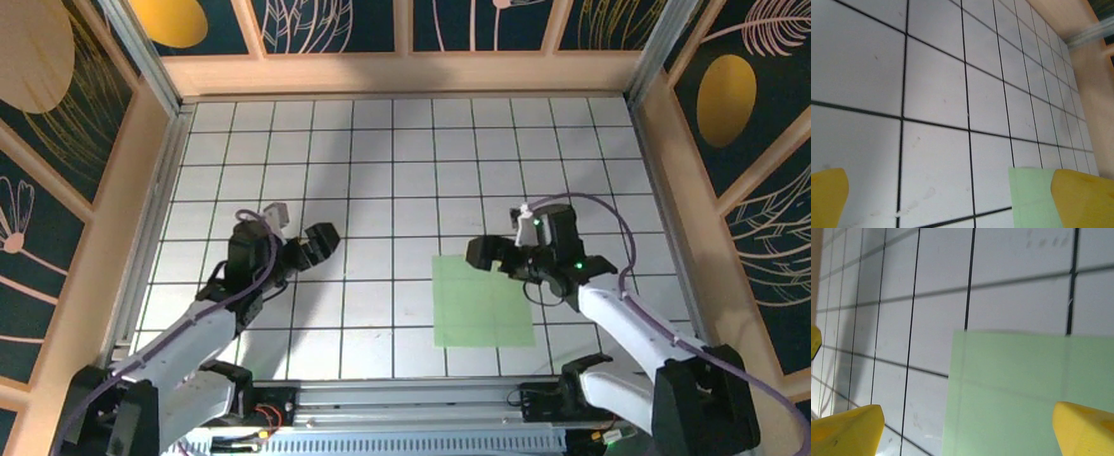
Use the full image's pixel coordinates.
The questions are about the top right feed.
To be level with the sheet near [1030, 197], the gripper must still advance sixteen centimetres.
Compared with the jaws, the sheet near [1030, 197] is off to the right.
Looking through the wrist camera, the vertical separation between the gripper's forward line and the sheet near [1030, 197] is twenty-one centimetres down.
